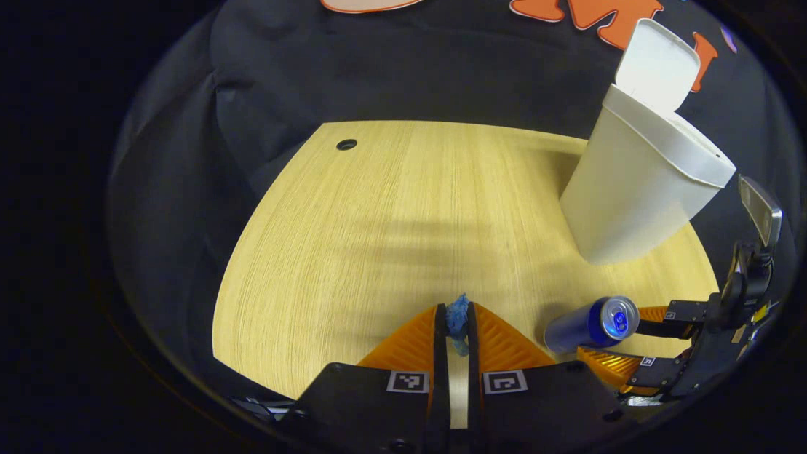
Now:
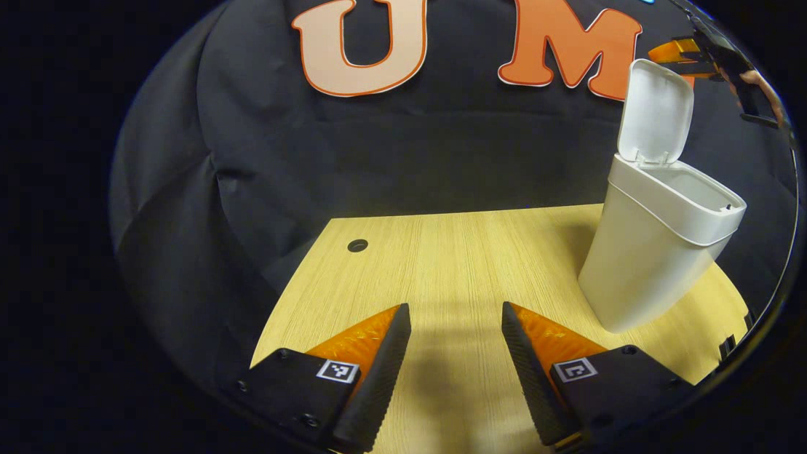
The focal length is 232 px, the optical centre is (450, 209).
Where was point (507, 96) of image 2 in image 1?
[515, 24]
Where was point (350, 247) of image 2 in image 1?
[339, 146]
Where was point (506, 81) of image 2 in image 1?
[516, 11]
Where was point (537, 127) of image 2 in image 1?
[540, 53]
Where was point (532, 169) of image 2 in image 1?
[529, 91]
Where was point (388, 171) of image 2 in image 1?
[387, 76]
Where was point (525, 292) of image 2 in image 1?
[507, 200]
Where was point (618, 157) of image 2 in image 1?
[614, 86]
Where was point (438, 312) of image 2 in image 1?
[419, 205]
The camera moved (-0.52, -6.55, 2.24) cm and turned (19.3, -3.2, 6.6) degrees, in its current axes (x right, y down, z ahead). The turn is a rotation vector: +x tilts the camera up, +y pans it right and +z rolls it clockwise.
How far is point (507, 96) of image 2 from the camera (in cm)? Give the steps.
Match in image 1: (515, 24)
Lens distortion: too large to triangulate
Depth by eye ≈ 41.8 cm
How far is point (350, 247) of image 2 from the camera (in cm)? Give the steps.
Match in image 1: (339, 146)
Lens distortion: too large to triangulate
Depth by eye ≈ 54.3 cm
